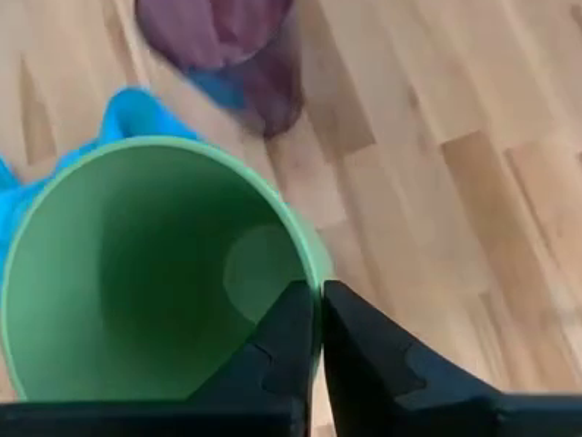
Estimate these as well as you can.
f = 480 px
1. What's the distance from my viewpoint to pixel <430, 179>?
A. 38.0 centimetres B. 68.4 centimetres
A
2. I want the one farther from the camera, pixel <500, 217> or pixel <355, 307>.
A. pixel <500, 217> B. pixel <355, 307>
A
3. At what distance from the camera does pixel <538, 382> appear?
A. 7.5 centimetres B. 16.2 centimetres C. 34.9 centimetres D. 75.3 centimetres
C
4. So how far is pixel <500, 217> from pixel <430, 179>?
A. 2.9 centimetres B. 6.0 centimetres C. 12.2 centimetres
B
